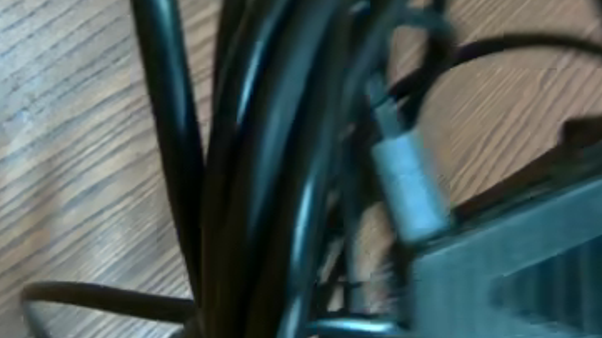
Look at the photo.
The camera sees the point at 519,10 at a depth of 40.0 centimeters.
From the lens, the point at 167,323 is about 25.0 centimeters away.
The scene depth at the point at 439,169 is 34.8 centimeters.
The depth of the point at 591,223 is 9.2 centimeters.
Between the point at 499,24 and the point at 167,323, the distance is 29.6 centimeters.
